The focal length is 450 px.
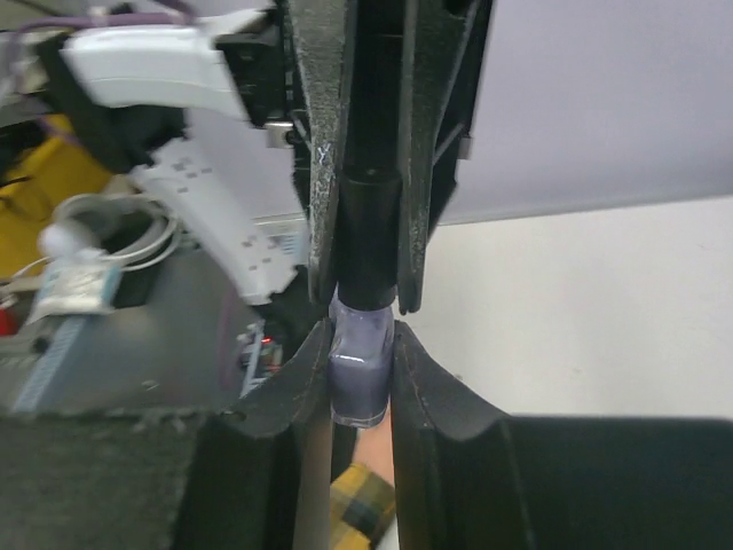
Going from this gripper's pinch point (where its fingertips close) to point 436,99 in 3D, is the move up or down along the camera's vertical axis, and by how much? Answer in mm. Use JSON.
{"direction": "up", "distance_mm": 61}

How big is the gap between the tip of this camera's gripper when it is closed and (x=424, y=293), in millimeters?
537

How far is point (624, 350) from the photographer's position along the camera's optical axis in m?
0.557

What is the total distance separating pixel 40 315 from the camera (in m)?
0.755

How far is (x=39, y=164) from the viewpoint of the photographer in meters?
2.190

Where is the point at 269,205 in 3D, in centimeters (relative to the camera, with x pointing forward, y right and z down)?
(84.8, -18.6, -14.2)

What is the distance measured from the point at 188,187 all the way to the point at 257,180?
1.235 feet

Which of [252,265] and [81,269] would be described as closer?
[252,265]

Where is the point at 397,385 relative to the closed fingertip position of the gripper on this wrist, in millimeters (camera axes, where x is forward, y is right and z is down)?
(-53, 8, 5)

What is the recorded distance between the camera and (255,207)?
85.4cm

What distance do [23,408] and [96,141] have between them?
19.62 inches

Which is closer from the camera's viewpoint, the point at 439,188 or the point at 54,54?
the point at 439,188

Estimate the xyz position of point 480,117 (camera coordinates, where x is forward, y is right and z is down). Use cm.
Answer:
(70.2, 17.8, -25.8)

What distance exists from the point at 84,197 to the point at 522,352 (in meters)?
0.802

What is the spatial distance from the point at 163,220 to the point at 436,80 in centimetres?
83.9

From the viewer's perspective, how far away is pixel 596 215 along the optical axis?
723mm

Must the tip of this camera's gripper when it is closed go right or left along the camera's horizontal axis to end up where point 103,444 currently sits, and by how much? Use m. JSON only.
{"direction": "left", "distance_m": 0.018}

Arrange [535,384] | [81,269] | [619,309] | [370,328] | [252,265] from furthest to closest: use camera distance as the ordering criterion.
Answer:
[81,269], [619,309], [535,384], [252,265], [370,328]

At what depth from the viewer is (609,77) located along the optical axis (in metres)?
0.645

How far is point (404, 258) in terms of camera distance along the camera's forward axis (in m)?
0.104

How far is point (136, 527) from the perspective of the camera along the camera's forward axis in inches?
1.15

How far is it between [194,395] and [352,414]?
568mm

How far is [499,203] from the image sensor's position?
829 mm

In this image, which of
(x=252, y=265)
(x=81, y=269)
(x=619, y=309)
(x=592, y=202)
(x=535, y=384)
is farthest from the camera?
(x=592, y=202)

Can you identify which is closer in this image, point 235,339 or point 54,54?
point 54,54

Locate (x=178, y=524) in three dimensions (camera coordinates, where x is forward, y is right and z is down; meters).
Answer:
(0.029, -0.013, 0.016)

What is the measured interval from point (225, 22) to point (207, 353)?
1.659 ft
